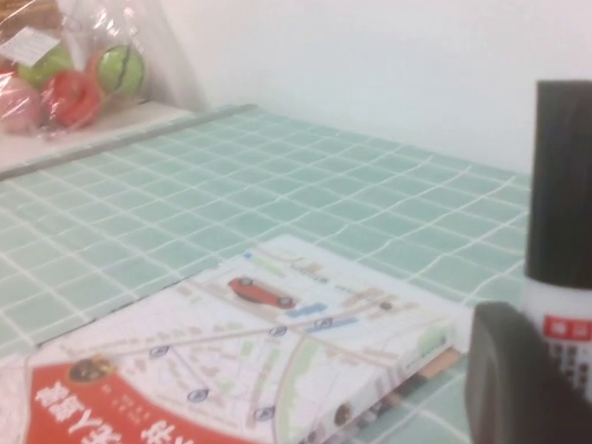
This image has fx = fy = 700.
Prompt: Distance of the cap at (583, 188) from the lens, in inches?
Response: approximately 4.0 inches

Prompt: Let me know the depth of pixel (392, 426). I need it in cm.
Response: approximately 37.2 centimetres

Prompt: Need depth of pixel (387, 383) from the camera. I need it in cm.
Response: approximately 39.1 centimetres

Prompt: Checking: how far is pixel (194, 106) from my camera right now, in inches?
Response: approximately 41.4 inches

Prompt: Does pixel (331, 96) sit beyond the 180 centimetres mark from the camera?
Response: nope

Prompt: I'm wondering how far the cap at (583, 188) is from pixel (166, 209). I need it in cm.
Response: approximately 58.0 centimetres

